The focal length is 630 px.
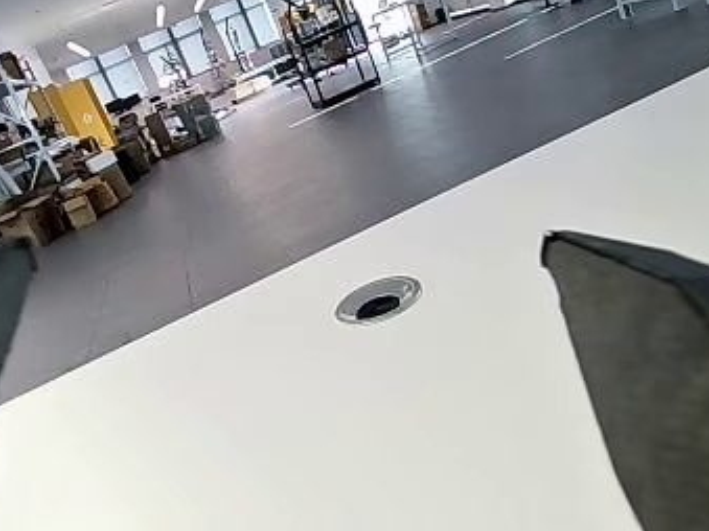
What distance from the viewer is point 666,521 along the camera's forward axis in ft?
0.250

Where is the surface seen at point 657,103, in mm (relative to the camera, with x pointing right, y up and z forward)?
(320, 172, 676)

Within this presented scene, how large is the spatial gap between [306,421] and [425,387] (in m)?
0.071

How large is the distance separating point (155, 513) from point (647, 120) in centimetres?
57.3

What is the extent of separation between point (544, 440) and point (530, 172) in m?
0.407

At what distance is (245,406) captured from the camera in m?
0.408

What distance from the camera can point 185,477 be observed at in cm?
35.6

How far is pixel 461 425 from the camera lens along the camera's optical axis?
30.9cm

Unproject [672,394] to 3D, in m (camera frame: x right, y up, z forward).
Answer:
(0.035, -0.014, 0.072)

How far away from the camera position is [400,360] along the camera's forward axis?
390mm

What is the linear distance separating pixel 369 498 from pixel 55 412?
0.350 m

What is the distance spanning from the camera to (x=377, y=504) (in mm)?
279

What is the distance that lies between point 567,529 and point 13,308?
0.683 feet

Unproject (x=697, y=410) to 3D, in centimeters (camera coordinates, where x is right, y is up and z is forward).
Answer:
(3.6, -1.5, 6.9)

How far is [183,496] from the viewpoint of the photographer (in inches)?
13.41

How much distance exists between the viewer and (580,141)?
0.656 metres

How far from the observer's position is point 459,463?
0.935 feet

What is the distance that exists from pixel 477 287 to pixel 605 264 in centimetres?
37.0
